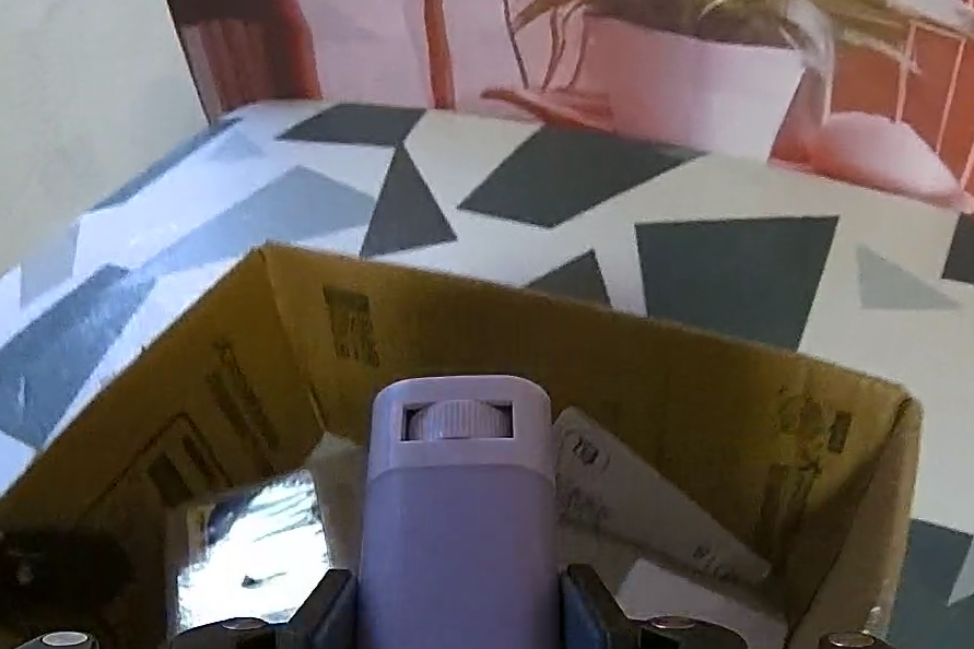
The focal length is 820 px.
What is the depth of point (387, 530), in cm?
13.1
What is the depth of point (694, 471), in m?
0.22
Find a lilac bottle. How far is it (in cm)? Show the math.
Location: (457, 570)
Opposite edges: (359, 582), (559, 582)
Size in the image = 559 - 359 = 200 px
True size: about 3.2 cm
Distance from the camera = focal length * true size / size in the image = 820 * 3.2 / 200 = 13.1 cm
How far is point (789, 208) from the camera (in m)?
0.42
